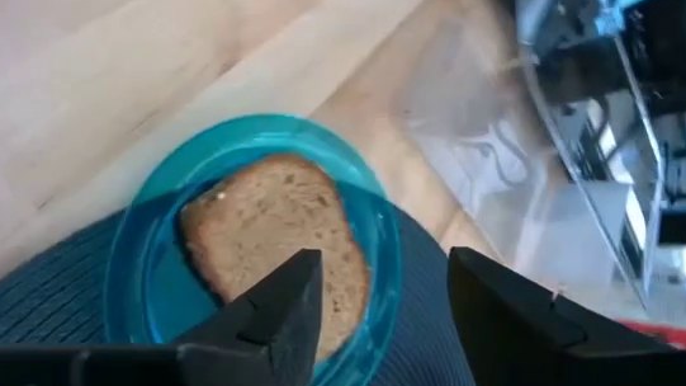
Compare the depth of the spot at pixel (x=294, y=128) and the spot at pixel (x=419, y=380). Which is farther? The spot at pixel (x=419, y=380).
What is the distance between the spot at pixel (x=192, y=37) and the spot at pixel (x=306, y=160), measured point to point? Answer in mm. About 79mm.
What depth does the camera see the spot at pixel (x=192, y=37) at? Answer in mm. About 192mm.
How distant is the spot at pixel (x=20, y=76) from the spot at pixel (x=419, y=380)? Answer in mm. About 268mm.
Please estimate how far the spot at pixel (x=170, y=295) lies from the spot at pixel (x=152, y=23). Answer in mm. About 118mm.
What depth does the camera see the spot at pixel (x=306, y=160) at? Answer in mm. About 214mm.
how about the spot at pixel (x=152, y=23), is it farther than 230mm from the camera Nope.
